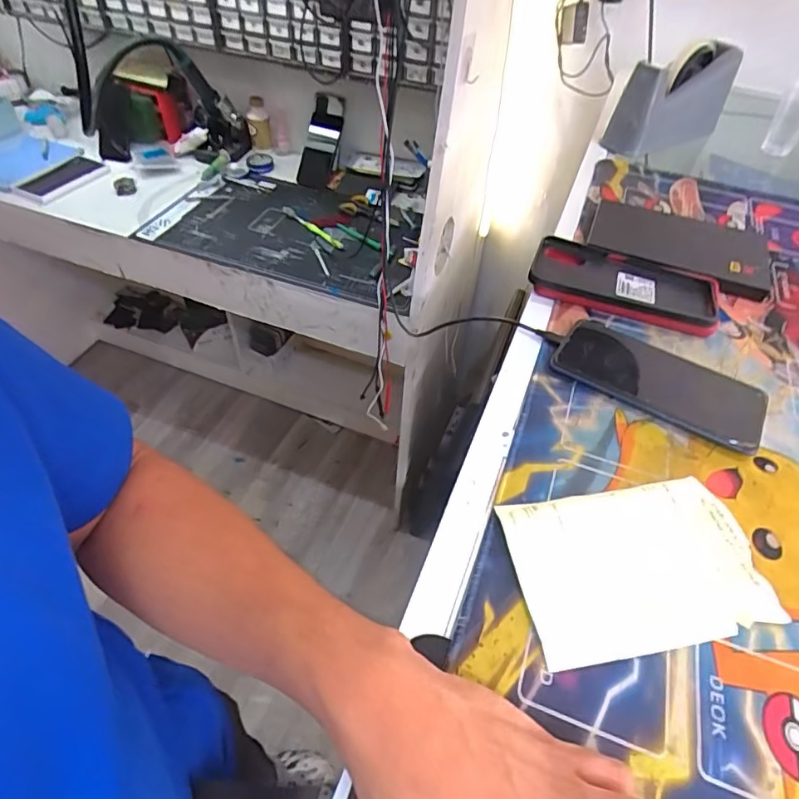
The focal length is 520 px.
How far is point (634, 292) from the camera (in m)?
0.488
